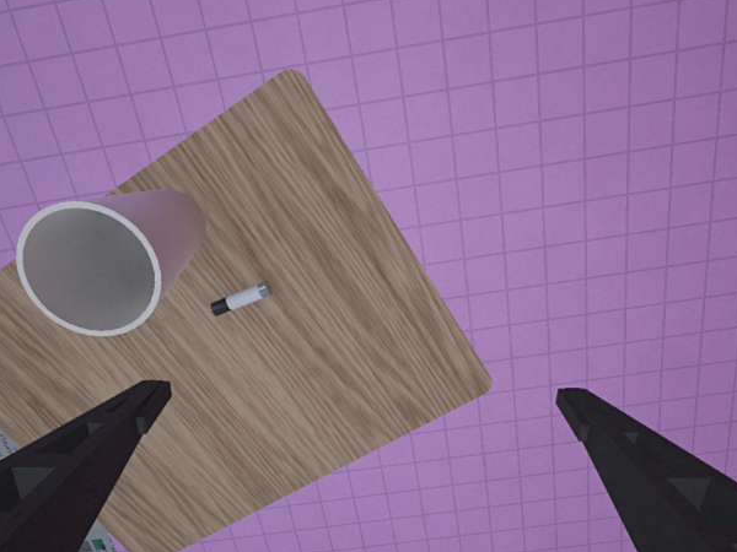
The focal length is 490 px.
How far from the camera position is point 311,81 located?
0.31 m

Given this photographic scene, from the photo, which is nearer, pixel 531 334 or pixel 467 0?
pixel 467 0

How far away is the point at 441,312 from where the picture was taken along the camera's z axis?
357mm

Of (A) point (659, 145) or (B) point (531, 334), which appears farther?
(B) point (531, 334)

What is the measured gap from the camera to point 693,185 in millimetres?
327

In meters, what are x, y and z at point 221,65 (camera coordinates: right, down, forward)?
(-0.091, -0.130, 0.304)

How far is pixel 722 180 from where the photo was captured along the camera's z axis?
1.069ft

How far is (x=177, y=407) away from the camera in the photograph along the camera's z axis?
38.5 centimetres

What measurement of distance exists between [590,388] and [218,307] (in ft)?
0.95

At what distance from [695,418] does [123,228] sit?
0.45 m

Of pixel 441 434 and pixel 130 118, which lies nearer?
pixel 130 118

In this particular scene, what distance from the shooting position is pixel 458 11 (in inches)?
11.55

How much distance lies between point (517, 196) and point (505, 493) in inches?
9.97

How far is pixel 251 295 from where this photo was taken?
342 mm

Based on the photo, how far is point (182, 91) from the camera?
0.31m

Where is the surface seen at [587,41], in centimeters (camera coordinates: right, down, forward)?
(13.4, -14.3, 29.8)

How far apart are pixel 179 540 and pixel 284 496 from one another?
4.22 inches
